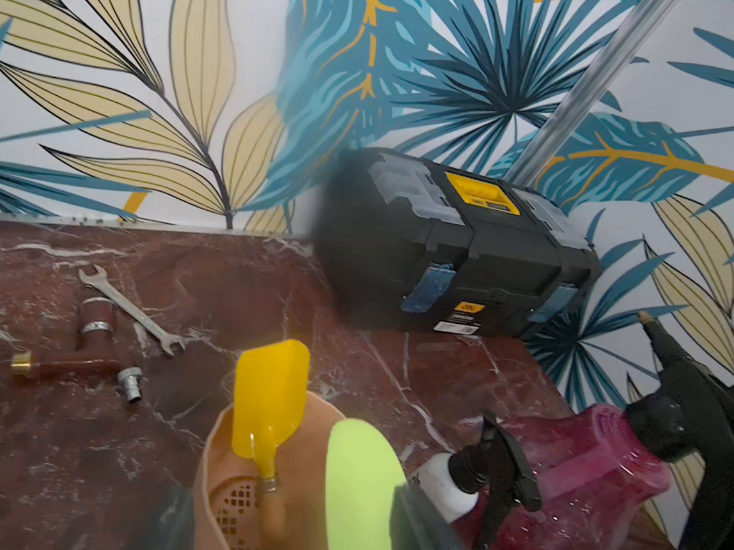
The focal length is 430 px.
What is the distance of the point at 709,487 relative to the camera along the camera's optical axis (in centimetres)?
38.1

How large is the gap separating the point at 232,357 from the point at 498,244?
0.372m

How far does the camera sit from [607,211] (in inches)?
31.23

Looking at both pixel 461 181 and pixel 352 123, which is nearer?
pixel 352 123

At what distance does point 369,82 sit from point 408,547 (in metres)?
0.598

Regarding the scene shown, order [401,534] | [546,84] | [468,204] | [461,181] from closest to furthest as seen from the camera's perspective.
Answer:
[401,534]
[468,204]
[461,181]
[546,84]

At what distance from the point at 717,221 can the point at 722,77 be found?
187 millimetres

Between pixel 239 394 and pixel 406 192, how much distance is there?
344 millimetres

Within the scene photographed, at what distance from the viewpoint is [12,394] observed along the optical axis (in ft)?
1.111

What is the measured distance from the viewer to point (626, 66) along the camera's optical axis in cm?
77.5

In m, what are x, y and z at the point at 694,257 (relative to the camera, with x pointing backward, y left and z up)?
(-0.706, -0.454, 0.026)

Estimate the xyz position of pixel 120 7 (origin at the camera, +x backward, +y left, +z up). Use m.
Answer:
(-0.390, 0.250, 0.255)

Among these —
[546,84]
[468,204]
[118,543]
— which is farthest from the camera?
[546,84]

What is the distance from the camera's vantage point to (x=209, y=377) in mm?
454

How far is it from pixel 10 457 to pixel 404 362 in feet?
1.544

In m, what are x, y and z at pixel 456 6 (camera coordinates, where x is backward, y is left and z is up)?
(-0.588, -0.113, 0.334)

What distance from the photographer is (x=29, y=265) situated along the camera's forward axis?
1.381ft

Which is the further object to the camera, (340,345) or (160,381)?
(340,345)

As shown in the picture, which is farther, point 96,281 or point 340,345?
point 340,345

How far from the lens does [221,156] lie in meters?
0.564

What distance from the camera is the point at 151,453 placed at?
375 mm

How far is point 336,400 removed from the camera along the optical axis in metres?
0.529

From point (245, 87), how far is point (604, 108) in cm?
61.4
